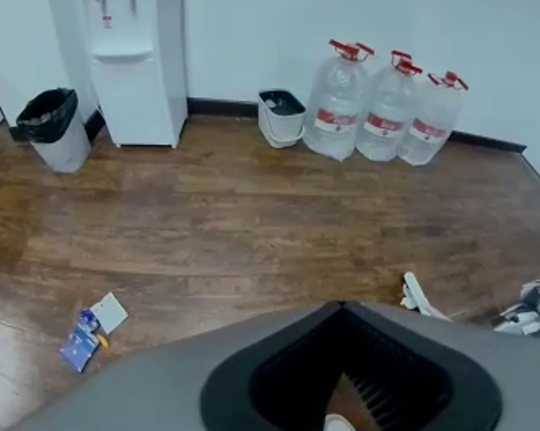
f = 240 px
How far back from the lens is the spot at pixel 383,225? Give it in millimeters. Tell me briefly. Its depth is about 946 millimetres.
i need the depth for the spot at pixel 474,171
Give it in millimeters. Tell me briefly. It's about 1207 millimetres away.
Out of the spot at pixel 454,192 and the spot at pixel 317,285, which one is the farther away? Tell me briefly. The spot at pixel 454,192.
